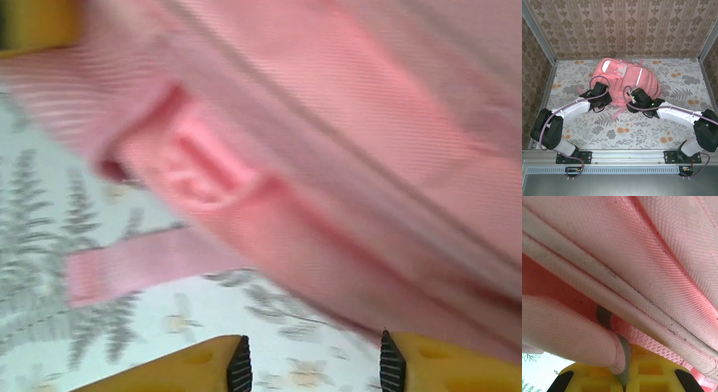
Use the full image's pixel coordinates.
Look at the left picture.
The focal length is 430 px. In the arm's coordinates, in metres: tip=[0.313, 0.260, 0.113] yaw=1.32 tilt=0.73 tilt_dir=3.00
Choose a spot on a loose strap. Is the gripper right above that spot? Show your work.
Loose strap: pixel (141, 262)
Where the gripper would land: (336, 334)
Error right in the image ≈ -0.091 m
Error up in the image ≈ 0.033 m
Image right, in the arm's axes = (cos(yaw), sin(yaw)) = (cos(1.32), sin(1.32)) = (0.248, 0.969)
Image up, in the arm's axes = (-sin(yaw), cos(yaw)) = (-0.969, 0.248)
Move = error right × image right + error up × image up = -0.091 × (0.248, 0.969) + 0.033 × (-0.969, 0.248) = (-0.055, -0.080) m
Target = tip + move = (0.313, 0.260) + (-0.055, -0.080) = (0.258, 0.180) m
Distance to move = √((-0.055)² + (-0.080)²) = 0.097 m
Lined up (within 0.02 m)? 0.097 ≥ 0.02, so no
